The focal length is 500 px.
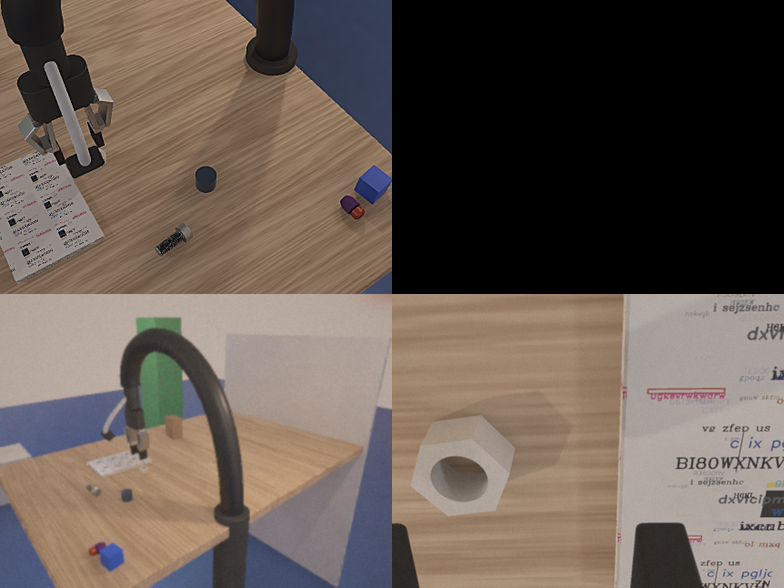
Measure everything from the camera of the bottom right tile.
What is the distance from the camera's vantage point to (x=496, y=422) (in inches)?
5.80

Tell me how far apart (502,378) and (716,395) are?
59mm

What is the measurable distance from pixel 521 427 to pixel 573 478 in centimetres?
2.4

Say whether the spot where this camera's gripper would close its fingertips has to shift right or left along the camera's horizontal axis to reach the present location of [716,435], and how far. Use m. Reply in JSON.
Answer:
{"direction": "right", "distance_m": 0.050}

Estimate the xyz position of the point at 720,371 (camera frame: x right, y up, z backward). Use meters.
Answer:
(0.034, 0.018, -0.129)

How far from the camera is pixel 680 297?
4.67 inches

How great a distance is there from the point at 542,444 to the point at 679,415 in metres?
0.043

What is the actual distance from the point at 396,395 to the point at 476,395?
23 mm

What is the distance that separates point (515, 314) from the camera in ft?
0.426

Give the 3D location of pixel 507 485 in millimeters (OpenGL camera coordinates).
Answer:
(-26, -15, -160)

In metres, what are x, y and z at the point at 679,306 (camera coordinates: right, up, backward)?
(0.022, 0.032, -0.120)

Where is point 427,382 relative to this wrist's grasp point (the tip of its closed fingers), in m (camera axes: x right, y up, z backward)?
(-0.031, 0.045, -0.028)

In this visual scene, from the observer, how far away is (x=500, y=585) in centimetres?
18.5

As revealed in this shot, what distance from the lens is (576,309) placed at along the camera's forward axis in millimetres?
129

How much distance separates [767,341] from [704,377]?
17 millimetres

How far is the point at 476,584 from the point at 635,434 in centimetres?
9.1

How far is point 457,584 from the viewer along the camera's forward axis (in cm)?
18.5

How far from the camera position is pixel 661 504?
6.01 inches

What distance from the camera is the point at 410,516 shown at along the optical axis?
16.7 cm

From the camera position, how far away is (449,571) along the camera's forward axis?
7.14 inches
